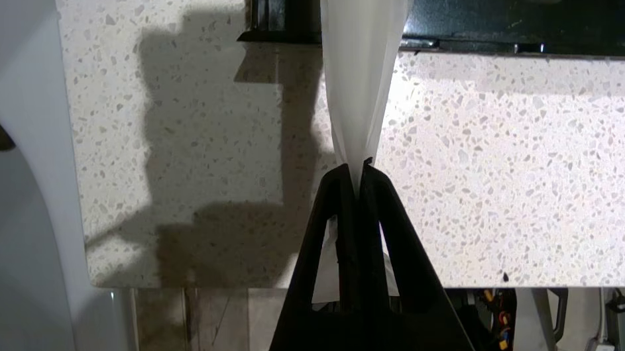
| pixel (213, 251) z-depth | 258 mm |
| lens-to-pixel (158, 136) distance | 244 mm |
| pixel (280, 81) observed depth | 239 mm |
| camera-nearest of pixel (432, 231) and pixel (44, 98) | pixel (432, 231) |
| shallower of pixel (612, 69) and pixel (568, 310) | pixel (612, 69) |
| true distance pixel (44, 98) to pixel (568, 310) | 1330 mm |
